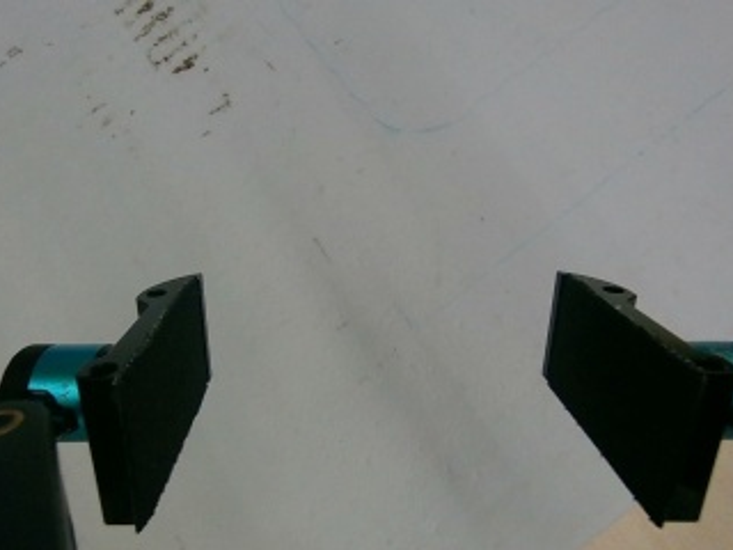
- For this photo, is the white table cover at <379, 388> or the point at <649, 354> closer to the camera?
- It's the point at <649, 354>.
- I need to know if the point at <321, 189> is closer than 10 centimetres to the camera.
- No.
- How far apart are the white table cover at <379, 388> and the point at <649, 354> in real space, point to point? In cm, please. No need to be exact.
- Best guess: 17 centimetres.
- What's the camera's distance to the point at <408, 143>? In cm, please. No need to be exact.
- That's 26 centimetres.
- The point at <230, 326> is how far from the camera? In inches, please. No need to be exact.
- I'd estimate 10 inches.
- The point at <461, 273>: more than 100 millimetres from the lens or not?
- Yes.
